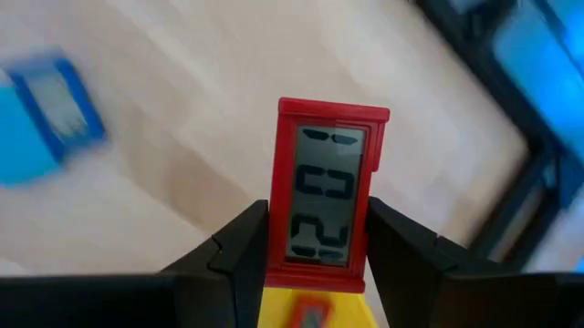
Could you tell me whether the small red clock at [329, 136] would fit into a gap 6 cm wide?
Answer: Yes
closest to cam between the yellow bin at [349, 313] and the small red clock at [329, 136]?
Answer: small red clock
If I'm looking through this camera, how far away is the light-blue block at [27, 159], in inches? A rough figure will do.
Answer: 8
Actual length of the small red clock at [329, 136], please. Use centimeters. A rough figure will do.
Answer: 6
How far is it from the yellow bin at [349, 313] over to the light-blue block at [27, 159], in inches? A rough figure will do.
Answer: 11
